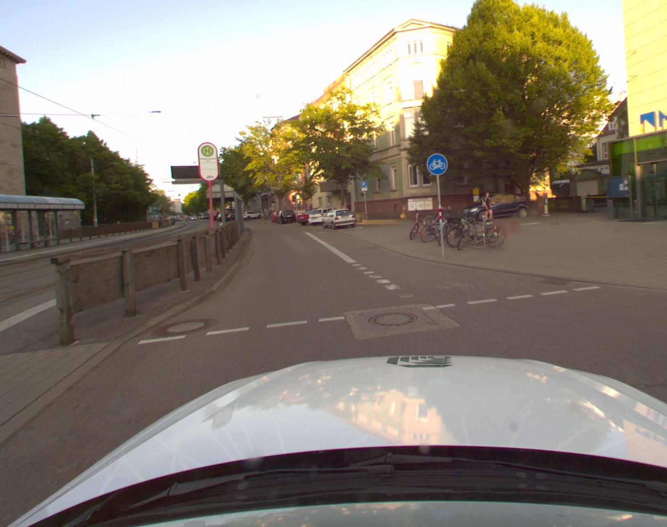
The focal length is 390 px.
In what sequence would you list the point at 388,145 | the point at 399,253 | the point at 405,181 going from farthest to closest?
the point at 388,145, the point at 405,181, the point at 399,253

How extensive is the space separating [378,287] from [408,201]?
80.7ft

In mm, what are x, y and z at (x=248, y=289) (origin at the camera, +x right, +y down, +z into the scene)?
(-1658, 479, 8817)

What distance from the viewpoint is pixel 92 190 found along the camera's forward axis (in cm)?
6753

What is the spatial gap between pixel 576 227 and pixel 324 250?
10389mm

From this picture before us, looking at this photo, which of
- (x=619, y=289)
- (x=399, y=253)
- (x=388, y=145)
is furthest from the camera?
(x=388, y=145)

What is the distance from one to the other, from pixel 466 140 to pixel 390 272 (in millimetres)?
15968

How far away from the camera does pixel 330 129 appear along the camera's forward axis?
33.1 metres

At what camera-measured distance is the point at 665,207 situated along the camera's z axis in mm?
16488

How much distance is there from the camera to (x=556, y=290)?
6.37 meters

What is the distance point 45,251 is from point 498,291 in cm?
2600

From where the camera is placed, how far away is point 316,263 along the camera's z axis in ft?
39.4

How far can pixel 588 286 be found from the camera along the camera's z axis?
6.39 meters

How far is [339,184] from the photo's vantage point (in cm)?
3703

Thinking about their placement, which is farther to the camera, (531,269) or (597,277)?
(531,269)

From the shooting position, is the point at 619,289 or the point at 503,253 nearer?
the point at 619,289

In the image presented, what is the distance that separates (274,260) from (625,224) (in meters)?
13.6

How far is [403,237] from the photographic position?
17.9m

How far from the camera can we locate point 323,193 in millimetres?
52472

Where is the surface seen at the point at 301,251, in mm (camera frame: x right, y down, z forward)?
(-1097, -501, 15798)

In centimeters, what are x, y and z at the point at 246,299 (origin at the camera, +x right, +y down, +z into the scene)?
(-148, 61, 775)

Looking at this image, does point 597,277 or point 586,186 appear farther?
point 586,186

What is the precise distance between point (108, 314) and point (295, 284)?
3.18 m
